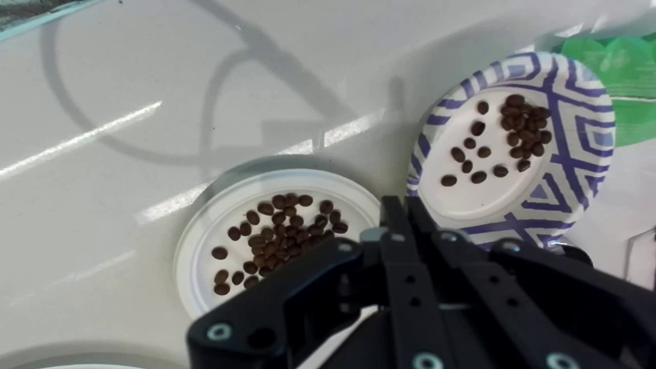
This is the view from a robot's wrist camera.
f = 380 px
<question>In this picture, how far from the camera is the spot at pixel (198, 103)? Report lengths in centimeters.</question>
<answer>21.0 cm</answer>
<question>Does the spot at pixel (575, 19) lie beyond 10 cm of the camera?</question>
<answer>Yes</answer>
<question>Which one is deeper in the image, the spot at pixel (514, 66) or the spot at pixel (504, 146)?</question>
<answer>The spot at pixel (504, 146)</answer>
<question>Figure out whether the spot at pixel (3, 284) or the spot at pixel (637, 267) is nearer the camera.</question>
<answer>The spot at pixel (3, 284)</answer>
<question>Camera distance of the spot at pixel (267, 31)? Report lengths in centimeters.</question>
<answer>20.2 cm</answer>
